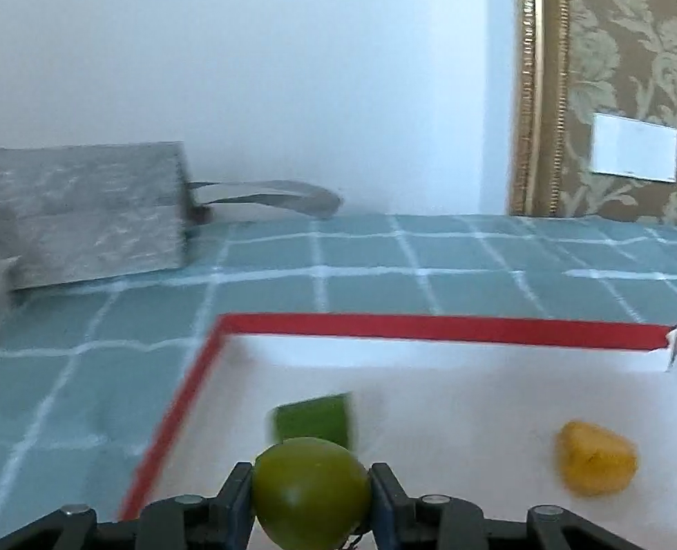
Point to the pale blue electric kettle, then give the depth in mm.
I can't answer that: there isn't a pale blue electric kettle in the photo.
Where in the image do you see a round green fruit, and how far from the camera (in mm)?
(311,493), 120mm
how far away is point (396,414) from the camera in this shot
approximately 274mm
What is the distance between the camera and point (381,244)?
approximately 518mm
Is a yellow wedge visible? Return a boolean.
true
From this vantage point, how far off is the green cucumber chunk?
approximately 224mm
